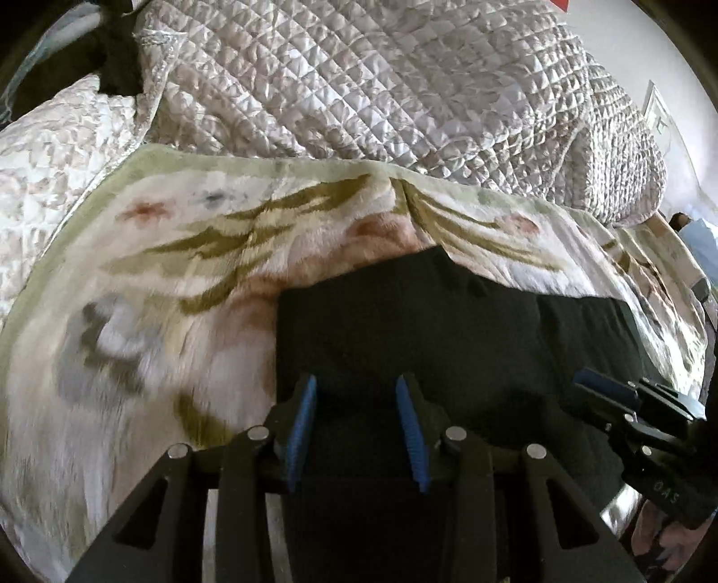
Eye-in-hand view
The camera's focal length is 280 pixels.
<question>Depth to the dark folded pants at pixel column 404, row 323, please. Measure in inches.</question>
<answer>6.4 in from the camera.</answer>
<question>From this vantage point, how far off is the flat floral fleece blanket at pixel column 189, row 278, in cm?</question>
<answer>Looks like 17.8 cm.</answer>
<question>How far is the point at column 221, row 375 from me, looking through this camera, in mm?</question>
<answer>About 141 mm.</answer>
